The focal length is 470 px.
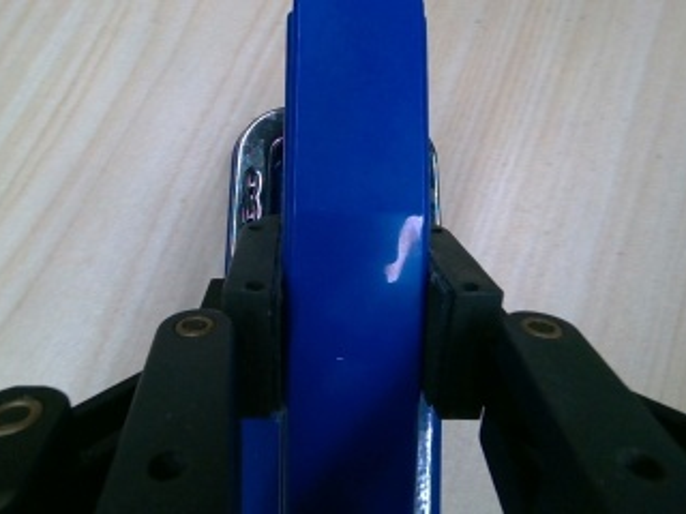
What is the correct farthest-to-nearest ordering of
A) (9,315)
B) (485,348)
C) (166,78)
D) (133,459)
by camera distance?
(166,78)
(9,315)
(485,348)
(133,459)

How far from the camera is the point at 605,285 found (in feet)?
0.454

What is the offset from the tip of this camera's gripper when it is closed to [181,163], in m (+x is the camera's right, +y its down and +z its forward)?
(-0.050, -0.030, 0.023)

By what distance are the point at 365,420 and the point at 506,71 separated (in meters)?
0.122

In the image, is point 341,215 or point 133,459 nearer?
point 133,459

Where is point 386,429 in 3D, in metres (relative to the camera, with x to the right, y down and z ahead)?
(0.008, 0.030, 0.082)

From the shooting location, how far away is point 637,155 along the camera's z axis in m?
0.149

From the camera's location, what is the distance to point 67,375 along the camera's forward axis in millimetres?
119

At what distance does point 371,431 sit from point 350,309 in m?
0.022

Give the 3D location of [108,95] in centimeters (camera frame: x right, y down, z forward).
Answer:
(-7.3, -5.0, 13.8)

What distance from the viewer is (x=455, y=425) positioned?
0.402 ft

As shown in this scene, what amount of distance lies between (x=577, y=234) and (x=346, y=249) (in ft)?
0.297

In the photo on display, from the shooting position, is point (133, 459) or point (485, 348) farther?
point (485, 348)

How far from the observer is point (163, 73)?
0.142 meters

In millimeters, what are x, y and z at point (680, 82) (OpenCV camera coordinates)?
(108, -56, 157)

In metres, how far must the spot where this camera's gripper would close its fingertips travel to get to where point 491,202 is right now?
0.054

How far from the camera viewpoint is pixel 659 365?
0.441 feet

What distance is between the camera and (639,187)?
147mm

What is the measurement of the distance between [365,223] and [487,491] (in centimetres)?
8.5

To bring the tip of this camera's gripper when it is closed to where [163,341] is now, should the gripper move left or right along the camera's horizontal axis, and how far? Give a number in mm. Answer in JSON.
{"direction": "left", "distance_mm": 29}

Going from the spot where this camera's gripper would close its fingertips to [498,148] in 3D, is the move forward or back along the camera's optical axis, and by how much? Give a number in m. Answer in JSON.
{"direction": "forward", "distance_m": 0.033}

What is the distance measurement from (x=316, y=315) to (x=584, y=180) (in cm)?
10.6

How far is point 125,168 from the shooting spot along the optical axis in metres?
0.133

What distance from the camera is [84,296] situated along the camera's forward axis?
0.407ft

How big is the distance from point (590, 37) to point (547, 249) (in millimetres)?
76

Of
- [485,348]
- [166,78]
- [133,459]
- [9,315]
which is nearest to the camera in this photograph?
[133,459]
